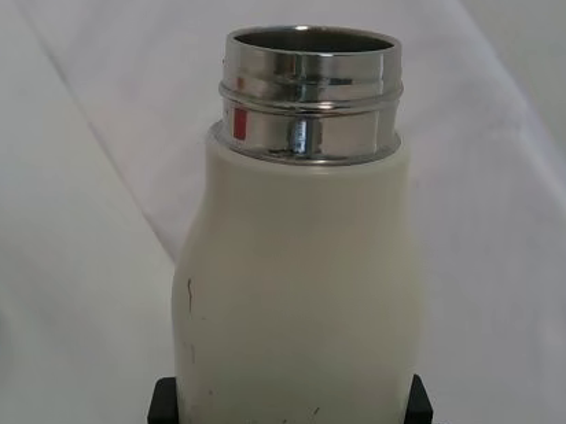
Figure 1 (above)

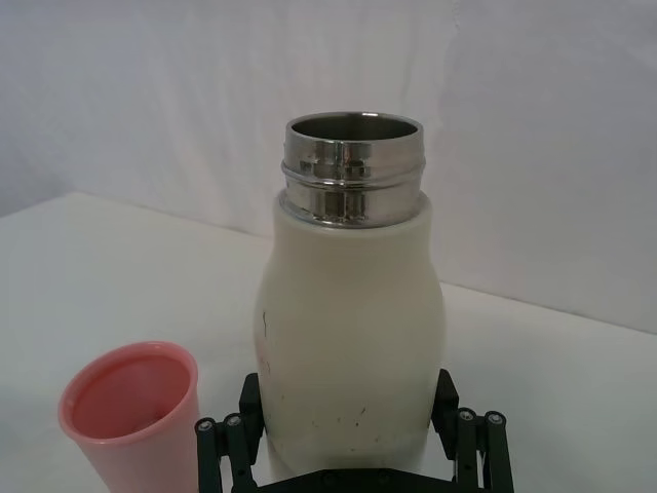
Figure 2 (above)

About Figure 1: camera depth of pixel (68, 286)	34.2 cm
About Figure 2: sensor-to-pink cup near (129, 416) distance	24.4 cm
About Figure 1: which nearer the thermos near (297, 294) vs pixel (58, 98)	the thermos near (297, 294)
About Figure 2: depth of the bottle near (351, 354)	12.2 cm
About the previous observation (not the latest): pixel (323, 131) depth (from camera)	10.9 cm
